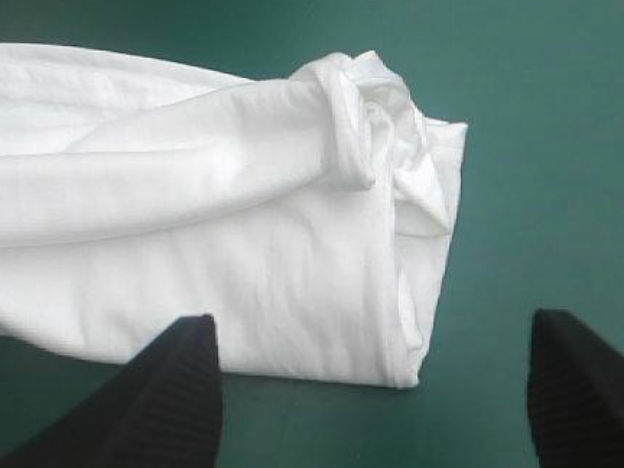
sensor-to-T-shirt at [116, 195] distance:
32.1 centimeters
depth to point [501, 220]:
33.8 centimeters
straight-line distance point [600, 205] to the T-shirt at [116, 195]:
22.4 centimeters
